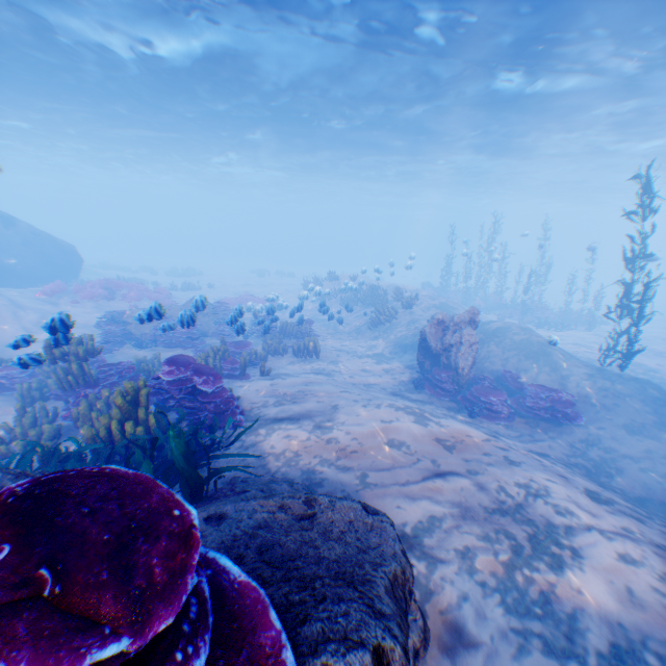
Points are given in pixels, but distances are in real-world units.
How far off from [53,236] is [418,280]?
42.1 meters

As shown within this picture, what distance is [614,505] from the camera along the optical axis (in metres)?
4.88

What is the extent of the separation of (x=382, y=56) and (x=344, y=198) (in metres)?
48.6

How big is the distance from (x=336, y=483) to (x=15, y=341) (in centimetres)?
598

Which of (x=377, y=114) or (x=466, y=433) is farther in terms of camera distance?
(x=377, y=114)

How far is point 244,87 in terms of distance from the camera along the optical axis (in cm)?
1831

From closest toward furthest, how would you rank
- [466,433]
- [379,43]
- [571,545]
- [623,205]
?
1. [571,545]
2. [466,433]
3. [379,43]
4. [623,205]

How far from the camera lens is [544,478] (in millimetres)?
5152

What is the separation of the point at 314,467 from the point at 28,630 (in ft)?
14.0

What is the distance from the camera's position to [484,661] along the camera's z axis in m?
2.77

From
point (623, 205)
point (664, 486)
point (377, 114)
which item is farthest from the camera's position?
point (623, 205)

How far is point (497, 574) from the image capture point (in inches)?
137

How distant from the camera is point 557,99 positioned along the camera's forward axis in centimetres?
1745

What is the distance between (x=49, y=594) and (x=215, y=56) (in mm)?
20103

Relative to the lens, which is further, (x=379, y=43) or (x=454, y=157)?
(x=454, y=157)

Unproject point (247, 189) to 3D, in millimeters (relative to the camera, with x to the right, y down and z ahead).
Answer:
(-14985, -24976, 58125)

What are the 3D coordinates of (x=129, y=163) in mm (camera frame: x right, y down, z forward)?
(-25278, -21011, 41375)

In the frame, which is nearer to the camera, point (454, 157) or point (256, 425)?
point (256, 425)

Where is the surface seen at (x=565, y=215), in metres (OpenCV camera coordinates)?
(47.67, -23.99, 68.25)

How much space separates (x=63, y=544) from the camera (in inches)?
47.2

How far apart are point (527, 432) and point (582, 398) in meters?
2.42

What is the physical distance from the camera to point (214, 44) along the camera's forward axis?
14.3 metres

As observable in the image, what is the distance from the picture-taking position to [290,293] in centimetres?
2886
